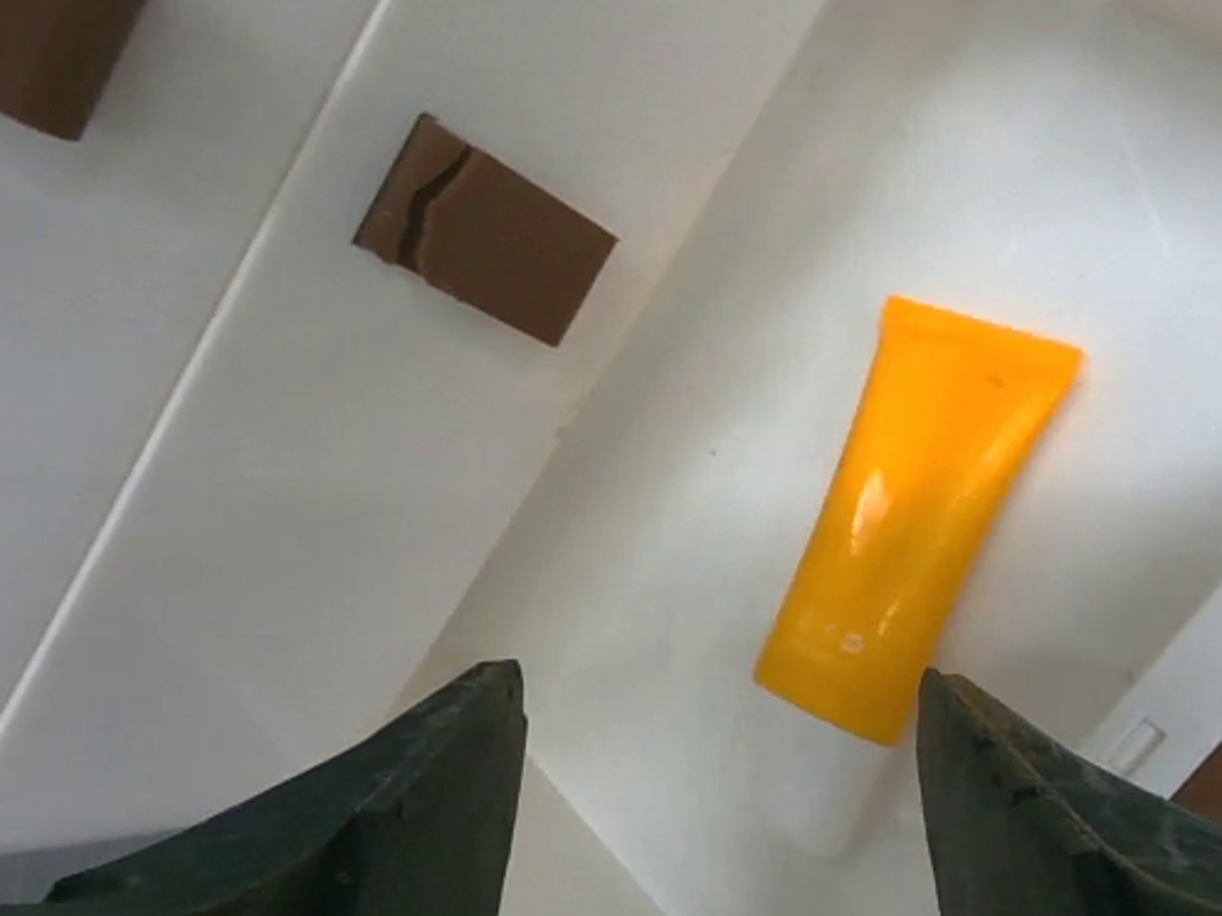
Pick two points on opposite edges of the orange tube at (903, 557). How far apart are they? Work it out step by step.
Real size ≈ 9.1 cm
Opposite edges: (842, 727), (987, 325)
Size in pixels = √((987 - 842)² + (727 - 325)²) = 427 px
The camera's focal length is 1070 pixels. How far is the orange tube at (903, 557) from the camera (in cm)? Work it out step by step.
Depth = focal length × real size / size in pixels = 1070 × 9.1 / 427 = 22.8 cm
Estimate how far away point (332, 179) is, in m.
0.14
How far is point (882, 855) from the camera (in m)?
0.24
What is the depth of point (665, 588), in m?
0.28
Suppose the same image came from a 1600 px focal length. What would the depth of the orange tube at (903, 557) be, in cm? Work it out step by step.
Depth = focal length × real size / size in pixels = 1600 × 9.1 / 427 = 34.1 cm
